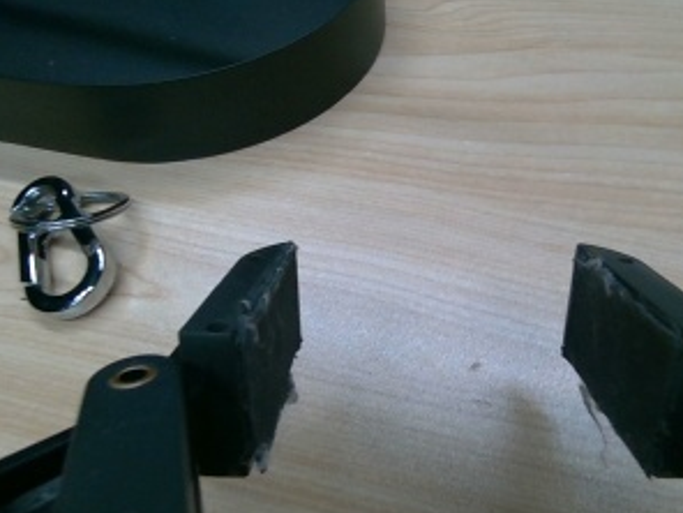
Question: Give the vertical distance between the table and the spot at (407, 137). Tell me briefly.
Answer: The spot at (407, 137) is 0cm above the table.

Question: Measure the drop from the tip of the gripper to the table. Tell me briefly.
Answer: The tool tip's height over the table is 2cm.

